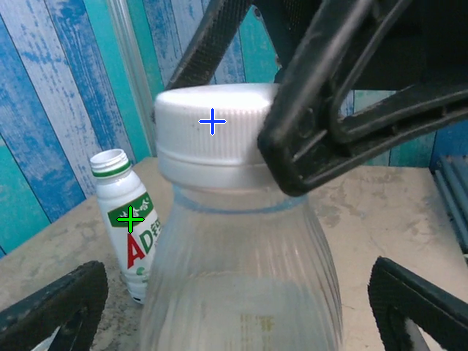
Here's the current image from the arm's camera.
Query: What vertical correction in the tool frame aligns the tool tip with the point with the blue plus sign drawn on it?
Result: up: 5.8 cm
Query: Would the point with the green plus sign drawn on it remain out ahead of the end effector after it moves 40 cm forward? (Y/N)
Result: N
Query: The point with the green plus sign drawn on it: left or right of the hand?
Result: left
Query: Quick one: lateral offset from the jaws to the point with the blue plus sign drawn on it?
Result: left: 0.5 cm
